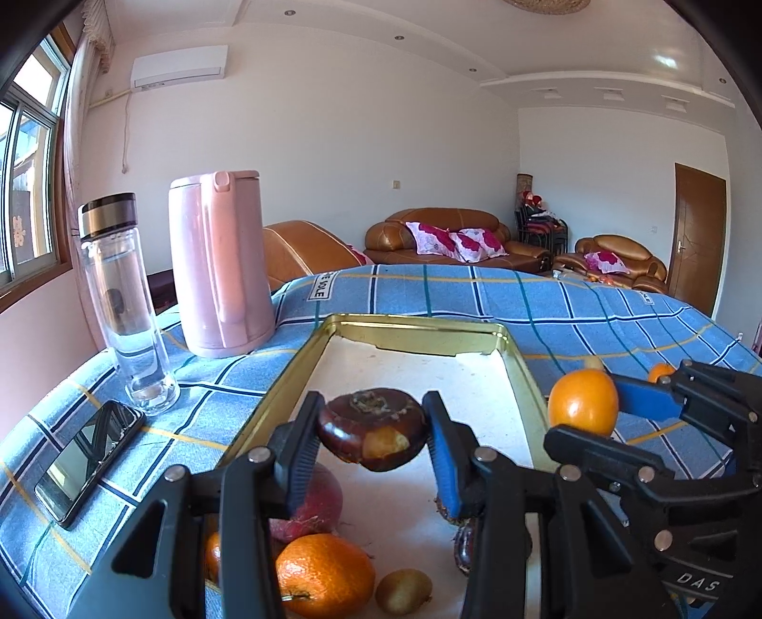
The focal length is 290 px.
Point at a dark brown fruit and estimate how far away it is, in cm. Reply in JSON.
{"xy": [374, 428], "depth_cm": 9.0}
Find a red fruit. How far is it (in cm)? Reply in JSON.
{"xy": [318, 514], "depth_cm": 11.9}
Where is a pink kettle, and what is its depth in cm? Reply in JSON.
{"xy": [215, 211], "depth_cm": 22.9}
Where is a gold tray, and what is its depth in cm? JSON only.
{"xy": [406, 334], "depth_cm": 32.4}
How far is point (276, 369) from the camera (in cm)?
30.4
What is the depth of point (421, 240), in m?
2.45
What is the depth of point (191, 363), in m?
0.32
